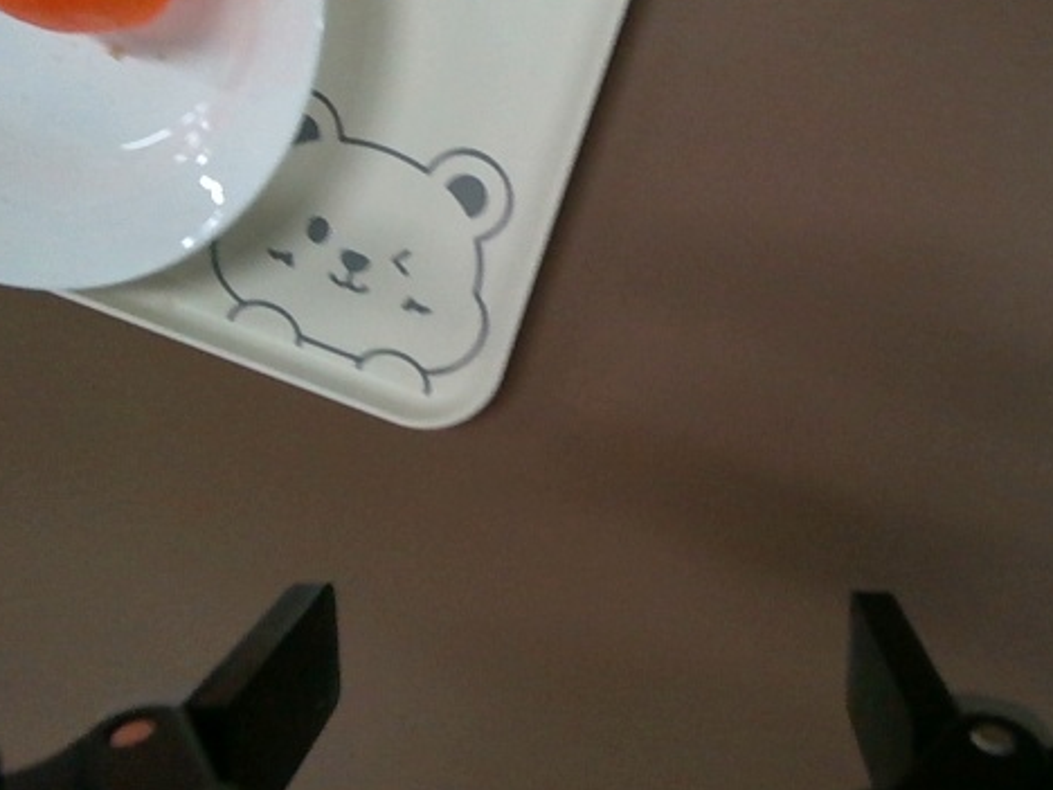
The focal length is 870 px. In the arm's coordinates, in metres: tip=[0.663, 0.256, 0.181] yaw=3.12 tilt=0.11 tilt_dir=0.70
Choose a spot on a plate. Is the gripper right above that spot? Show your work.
Plate: at (95, 156)
Spot straight below the gripper: (666, 355)
Error right in the picture ≈ -0.225 m
Error up in the picture ≈ 0.081 m
Picture right, in the arm's axes = (cos(yaw), sin(yaw)) = (cos(3.12), sin(3.12)) = (-1.000, 0.022)
Picture up, in the arm's axes = (-sin(yaw), cos(yaw)) = (-0.022, -1.000)
Move = error right · picture right + error up · picture up = -0.225 · (-1.000, 0.022) + 0.081 · (-0.022, -1.000) = (0.223, -0.086) m
Target = tip + move = (0.663, 0.256) + (0.223, -0.086) = (0.886, 0.170) m
Length of the move = √(0.223² + (-0.086)²) = 0.239 m
Lined up (within 0.02 m)? 0.239 ≥ 0.02, so no
